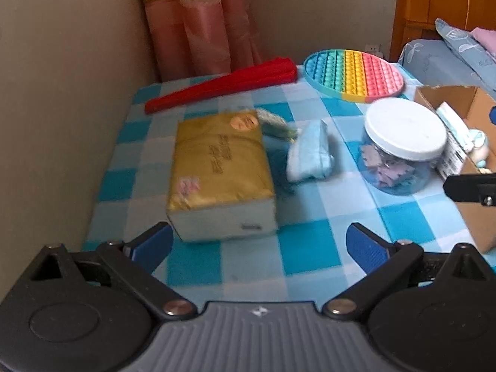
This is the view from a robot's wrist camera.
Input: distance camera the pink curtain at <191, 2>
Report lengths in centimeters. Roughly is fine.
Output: around 48 centimeters
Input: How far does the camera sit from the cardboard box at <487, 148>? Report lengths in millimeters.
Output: around 281 millimeters
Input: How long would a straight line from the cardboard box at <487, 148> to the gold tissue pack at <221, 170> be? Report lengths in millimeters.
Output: around 340 millimeters
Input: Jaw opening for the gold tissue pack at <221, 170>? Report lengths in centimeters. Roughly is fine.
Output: around 9 centimeters
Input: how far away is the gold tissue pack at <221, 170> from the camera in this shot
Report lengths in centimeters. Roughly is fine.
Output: around 25 centimeters
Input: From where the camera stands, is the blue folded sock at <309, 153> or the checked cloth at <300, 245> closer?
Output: the checked cloth
